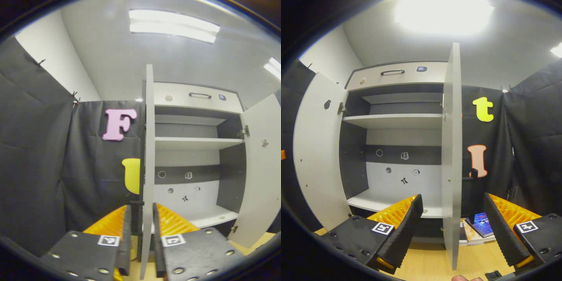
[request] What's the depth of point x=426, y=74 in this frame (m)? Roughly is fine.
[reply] about 0.47 m
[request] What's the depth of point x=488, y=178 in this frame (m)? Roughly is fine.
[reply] about 0.94 m
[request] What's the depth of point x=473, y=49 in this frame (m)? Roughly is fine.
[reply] about 0.87 m
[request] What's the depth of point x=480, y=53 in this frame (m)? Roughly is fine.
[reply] about 0.89 m
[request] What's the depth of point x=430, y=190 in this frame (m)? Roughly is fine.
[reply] about 0.65 m
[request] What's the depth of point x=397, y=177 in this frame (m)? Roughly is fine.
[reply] about 0.67 m
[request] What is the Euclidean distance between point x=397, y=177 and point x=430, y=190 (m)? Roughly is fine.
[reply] about 0.19 m
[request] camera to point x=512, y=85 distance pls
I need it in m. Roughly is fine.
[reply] about 1.00 m
